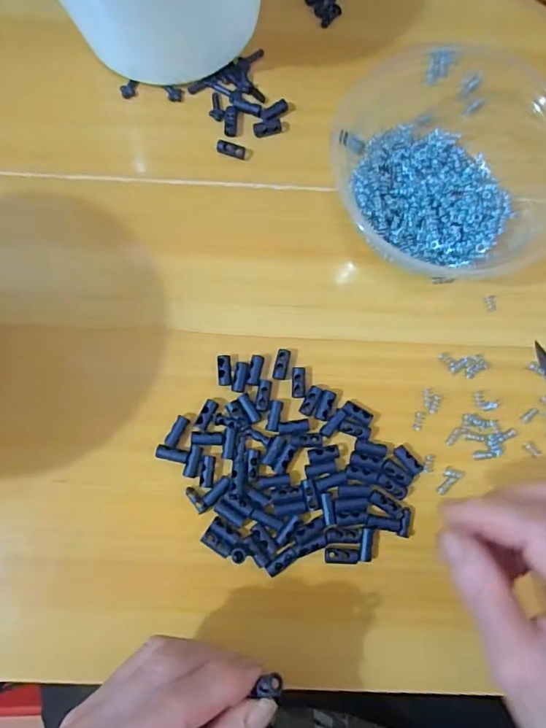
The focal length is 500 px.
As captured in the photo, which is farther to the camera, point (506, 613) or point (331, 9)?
point (331, 9)

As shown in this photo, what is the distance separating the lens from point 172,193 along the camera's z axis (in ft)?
1.085

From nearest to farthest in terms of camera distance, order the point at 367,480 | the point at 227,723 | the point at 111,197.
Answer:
1. the point at 227,723
2. the point at 367,480
3. the point at 111,197

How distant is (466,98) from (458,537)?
0.949 feet

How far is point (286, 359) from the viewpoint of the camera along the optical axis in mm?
301

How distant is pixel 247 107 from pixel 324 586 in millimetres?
302

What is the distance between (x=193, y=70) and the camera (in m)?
0.328

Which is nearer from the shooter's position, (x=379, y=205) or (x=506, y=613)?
(x=506, y=613)

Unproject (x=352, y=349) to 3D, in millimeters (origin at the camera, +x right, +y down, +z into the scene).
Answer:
(50, -9, 314)

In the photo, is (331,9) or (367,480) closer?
(367,480)

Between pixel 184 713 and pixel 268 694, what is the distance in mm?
39

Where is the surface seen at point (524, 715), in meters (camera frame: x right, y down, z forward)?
(0.102, 0.142, 0.202)

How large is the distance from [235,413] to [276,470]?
0.134 ft

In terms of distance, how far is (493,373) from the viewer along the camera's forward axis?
1.008ft

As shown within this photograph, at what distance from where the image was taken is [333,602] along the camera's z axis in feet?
0.922

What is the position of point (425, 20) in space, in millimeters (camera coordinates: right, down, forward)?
(107, -243, 352)

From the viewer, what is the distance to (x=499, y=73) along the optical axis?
340mm

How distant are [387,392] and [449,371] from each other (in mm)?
40

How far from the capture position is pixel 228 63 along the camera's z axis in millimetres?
336

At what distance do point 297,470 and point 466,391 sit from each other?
0.114 meters

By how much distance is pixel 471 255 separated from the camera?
304 millimetres

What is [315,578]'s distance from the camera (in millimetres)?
282

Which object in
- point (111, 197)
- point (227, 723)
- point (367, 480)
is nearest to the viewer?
point (227, 723)
